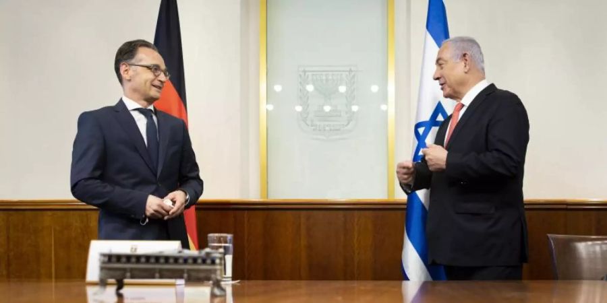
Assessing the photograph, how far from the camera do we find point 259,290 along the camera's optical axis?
208 cm

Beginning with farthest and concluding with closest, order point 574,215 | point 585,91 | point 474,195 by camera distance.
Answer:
point 585,91 > point 574,215 > point 474,195

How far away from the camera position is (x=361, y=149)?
19.3 feet

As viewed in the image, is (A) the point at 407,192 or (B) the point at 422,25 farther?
(B) the point at 422,25

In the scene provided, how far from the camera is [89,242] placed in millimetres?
4895

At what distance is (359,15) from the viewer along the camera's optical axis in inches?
234

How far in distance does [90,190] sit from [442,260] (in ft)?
4.92

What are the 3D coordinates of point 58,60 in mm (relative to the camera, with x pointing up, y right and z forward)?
(733, -1966, 5824)

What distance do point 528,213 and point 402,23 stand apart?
6.52 feet

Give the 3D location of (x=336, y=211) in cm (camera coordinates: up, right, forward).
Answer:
(-40, 22, 483)

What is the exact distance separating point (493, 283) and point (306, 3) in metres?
4.05

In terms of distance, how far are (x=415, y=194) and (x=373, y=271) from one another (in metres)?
0.87

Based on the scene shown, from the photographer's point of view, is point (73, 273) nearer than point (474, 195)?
No

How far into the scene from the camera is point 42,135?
229 inches

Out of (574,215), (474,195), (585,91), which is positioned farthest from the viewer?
(585,91)

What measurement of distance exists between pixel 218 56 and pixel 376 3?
136cm

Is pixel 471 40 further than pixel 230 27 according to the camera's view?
No

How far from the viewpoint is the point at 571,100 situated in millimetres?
5516

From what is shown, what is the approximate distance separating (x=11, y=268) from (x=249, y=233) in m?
1.69

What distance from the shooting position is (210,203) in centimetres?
486

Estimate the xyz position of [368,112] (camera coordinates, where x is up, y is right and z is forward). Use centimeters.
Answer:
(32, 53, 588)

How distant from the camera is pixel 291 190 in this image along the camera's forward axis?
591 centimetres

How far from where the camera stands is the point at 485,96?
3174 mm
